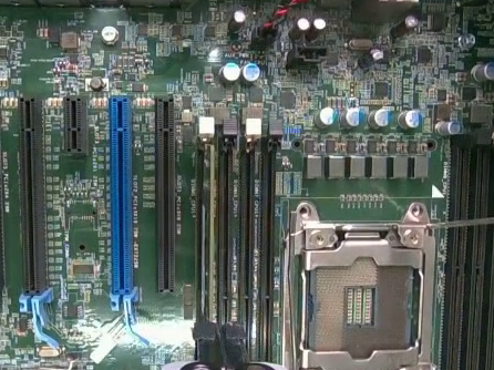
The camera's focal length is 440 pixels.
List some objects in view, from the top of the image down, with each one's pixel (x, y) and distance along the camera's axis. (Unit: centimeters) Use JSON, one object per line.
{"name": "cylindrical capacitor", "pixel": [410, 23], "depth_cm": 19.6}
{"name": "cylindrical capacitor", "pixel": [299, 28], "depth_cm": 19.5}
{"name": "cylindrical capacitor", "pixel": [230, 72], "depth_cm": 19.8}
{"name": "cylindrical capacitor", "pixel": [410, 119], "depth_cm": 20.3}
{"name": "cylindrical capacitor", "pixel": [323, 119], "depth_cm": 20.2}
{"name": "cylindrical capacitor", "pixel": [349, 119], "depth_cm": 20.2}
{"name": "cylindrical capacitor", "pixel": [443, 127], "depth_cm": 20.8}
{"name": "black memory slot", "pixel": [165, 142], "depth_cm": 20.3}
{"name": "black memory slot", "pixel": [31, 172], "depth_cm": 19.9}

